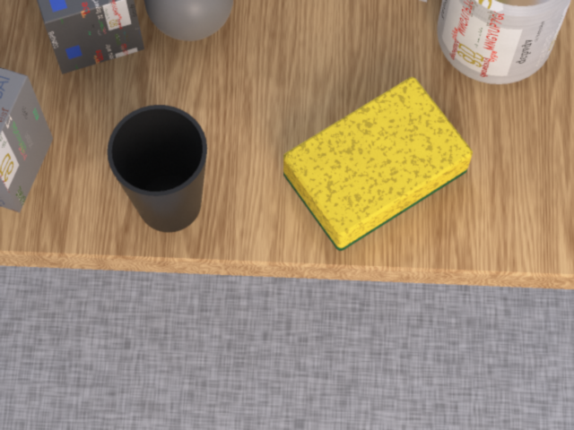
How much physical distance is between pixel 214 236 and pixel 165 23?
160 mm

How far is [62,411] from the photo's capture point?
156.6 cm

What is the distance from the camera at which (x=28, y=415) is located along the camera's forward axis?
1.56m

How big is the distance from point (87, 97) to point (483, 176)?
300mm

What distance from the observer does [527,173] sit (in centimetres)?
94.5

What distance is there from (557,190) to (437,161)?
3.82 inches

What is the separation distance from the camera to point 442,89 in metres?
0.97

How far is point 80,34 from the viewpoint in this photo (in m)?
0.93

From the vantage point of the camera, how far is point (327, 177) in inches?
35.72

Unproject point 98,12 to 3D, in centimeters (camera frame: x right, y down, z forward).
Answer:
(-13.3, -14.3, 91.4)

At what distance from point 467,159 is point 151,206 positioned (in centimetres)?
22.7

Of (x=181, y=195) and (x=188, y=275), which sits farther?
(x=188, y=275)

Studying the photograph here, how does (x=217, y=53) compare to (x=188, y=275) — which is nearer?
(x=217, y=53)

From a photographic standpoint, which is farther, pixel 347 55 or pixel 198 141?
pixel 347 55

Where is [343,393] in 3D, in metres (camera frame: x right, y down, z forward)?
(0.068, 0.217, 1.573)

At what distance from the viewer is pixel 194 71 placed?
976 mm

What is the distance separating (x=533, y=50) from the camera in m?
0.92
